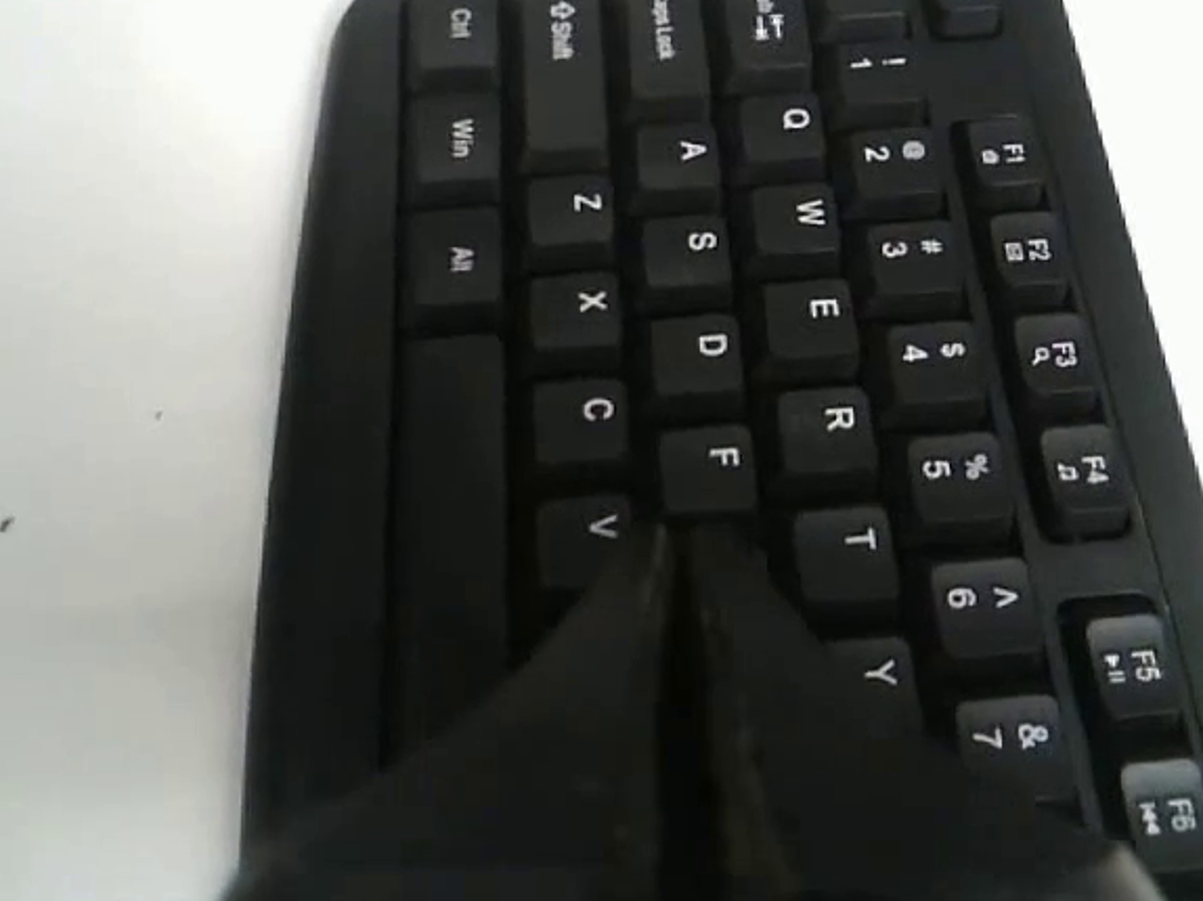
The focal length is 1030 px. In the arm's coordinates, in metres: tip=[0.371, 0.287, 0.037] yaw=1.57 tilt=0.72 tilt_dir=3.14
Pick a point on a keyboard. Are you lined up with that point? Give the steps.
Keyboard: pixel (747, 242)
Spot straight below the gripper: (671, 669)
Gap right in the image ≈ 0.013 m
Gap up in the image ≈ 0.070 m
Image right, in the arm's axes = (cos(yaw), sin(yaw)) = (cos(1.57), sin(1.57)) = (0.001, 1.000)
Image up, in the arm's axes = (-sin(yaw), cos(yaw)) = (-1.000, 0.001)
Move = gap right × image right + gap up × image up = 0.013 × (0.001, 1.000) + 0.070 × (-1.000, 0.001) = (-0.070, 0.013) m
Goal = tip + move = (0.371, 0.287) + (-0.070, 0.013) = (0.301, 0.300) m
Distance to move = √((-0.070)² + 0.013²) = 0.071 m
Lined up (within 0.02 m)? 0.071 ≥ 0.02, so no
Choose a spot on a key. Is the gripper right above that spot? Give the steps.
Key: pixel (453, 248)
Spot straight below the gripper: (671, 669)
Gap right in the image ≈ -0.037 m
Gap up in the image ≈ 0.068 m
Image right, in the arm's axes = (cos(yaw), sin(yaw)) = (cos(1.57), sin(1.57)) = (0.001, 1.000)
Image up, in the arm's axes = (-sin(yaw), cos(yaw)) = (-1.000, 0.001)
Move = gap right × image right + gap up × image up = -0.037 × (0.001, 1.000) + 0.068 × (-1.000, 0.001) = (-0.068, -0.037) m
Goal = tip + move = (0.371, 0.287) + (-0.068, -0.037) = (0.303, 0.250) m
Distance to move = √((-0.068)² + (-0.037)²) = 0.077 m
Lined up (within 0.02 m)? 0.077 ≥ 0.02, so no
